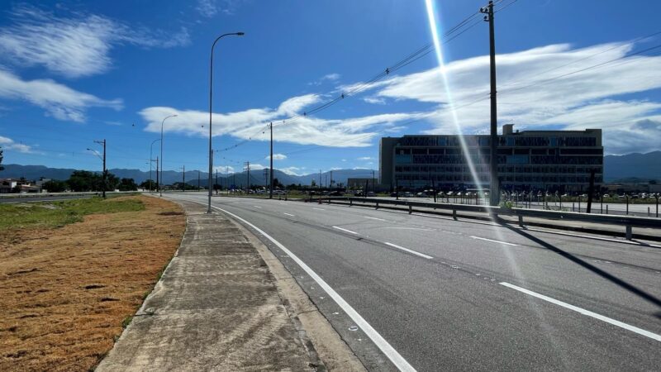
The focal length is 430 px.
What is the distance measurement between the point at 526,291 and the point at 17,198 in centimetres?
7013

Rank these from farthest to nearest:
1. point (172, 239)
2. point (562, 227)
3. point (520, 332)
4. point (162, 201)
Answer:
point (162, 201) > point (562, 227) > point (172, 239) > point (520, 332)

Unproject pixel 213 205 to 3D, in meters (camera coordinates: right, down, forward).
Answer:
(-11.27, 1.87, 41.28)

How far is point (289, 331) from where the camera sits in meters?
4.80

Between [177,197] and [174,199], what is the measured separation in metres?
16.8

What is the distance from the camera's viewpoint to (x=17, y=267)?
932 centimetres

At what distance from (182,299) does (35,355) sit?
216 cm

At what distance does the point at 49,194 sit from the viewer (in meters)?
75.2

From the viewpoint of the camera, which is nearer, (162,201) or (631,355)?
(631,355)

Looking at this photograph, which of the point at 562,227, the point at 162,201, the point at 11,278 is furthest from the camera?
the point at 162,201

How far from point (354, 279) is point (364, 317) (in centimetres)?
216

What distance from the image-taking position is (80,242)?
13.6m

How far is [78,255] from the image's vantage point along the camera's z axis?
35.1 feet

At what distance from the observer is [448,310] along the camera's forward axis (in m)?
5.61

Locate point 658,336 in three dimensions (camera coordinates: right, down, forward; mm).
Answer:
(3476, 1587, 4531)

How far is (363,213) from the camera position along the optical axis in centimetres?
2581

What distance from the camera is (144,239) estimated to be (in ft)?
45.2

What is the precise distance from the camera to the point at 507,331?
4773 millimetres

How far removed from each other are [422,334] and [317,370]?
57.6 inches

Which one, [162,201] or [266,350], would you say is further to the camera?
[162,201]

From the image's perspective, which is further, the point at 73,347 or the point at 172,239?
the point at 172,239

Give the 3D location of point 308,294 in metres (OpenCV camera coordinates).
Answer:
(-0.34, 1.71, 6.73)

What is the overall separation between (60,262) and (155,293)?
4678mm
